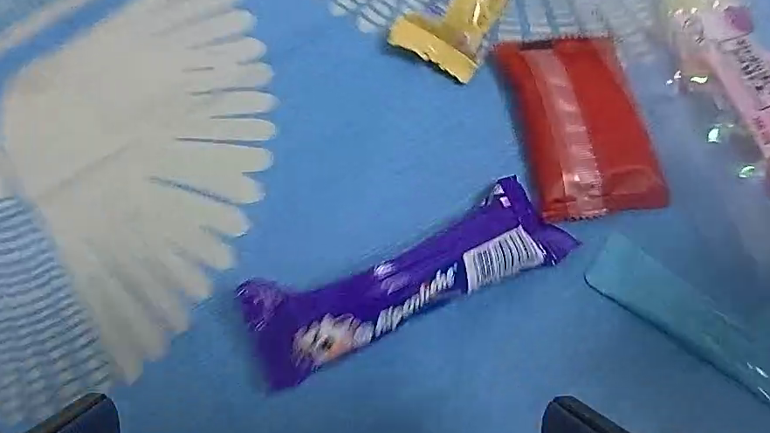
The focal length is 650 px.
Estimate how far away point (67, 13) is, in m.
0.262
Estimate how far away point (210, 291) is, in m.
0.280
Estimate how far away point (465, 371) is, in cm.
25.2
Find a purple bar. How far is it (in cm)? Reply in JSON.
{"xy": [398, 284], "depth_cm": 25.8}
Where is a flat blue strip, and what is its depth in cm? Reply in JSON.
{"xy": [677, 312], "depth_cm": 24.4}
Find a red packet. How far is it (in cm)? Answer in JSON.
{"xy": [586, 129], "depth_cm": 27.1}
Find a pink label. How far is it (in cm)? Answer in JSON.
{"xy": [748, 96], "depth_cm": 26.6}
